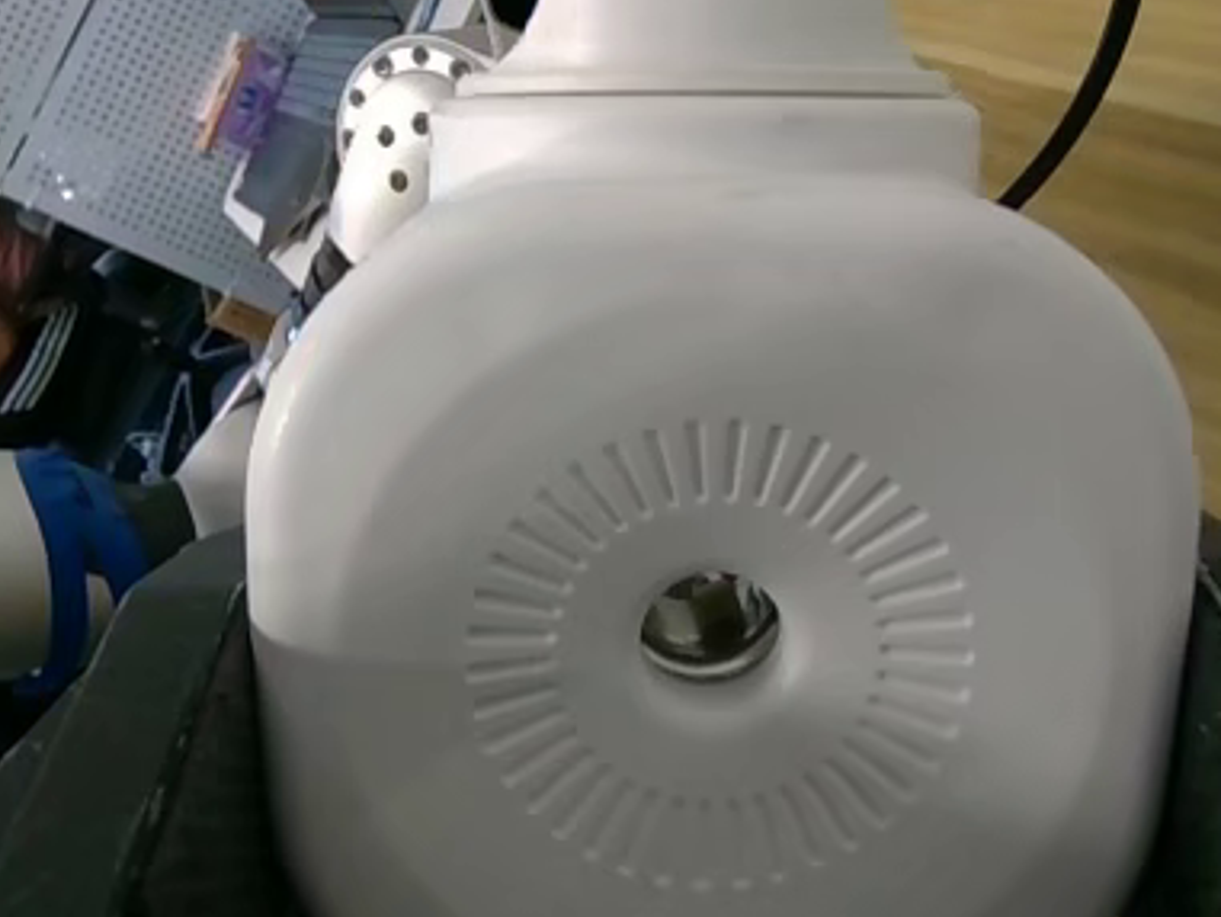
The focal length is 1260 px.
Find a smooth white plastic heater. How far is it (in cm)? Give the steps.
Pixel: (722, 492)
Edge pixels: (254, 468), (1193, 468)
Span in the image = 1193 - 254 = 939 px
True span: about 5.4 cm
Distance = focal length * true span / span in the image = 1260 * 5.4 / 939 = 7.2 cm
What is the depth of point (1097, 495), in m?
0.071
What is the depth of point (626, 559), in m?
0.072
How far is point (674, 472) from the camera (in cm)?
7.1
